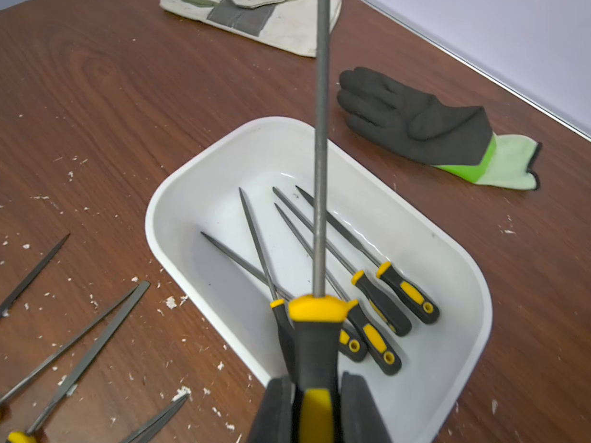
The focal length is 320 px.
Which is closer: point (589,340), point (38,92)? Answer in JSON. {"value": "point (589,340)"}
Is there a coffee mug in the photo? No
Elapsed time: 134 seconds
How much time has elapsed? 134 seconds
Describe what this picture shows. A gripper holds a long metal tool with a black and yellow handle above a white bin of similar tools, with more tools and work gloves lying around it.
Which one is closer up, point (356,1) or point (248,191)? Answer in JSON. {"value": "point (248,191)"}
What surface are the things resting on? A brown wooden table
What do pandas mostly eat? Bamboo
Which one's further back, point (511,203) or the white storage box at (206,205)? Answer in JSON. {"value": "point (511,203)"}
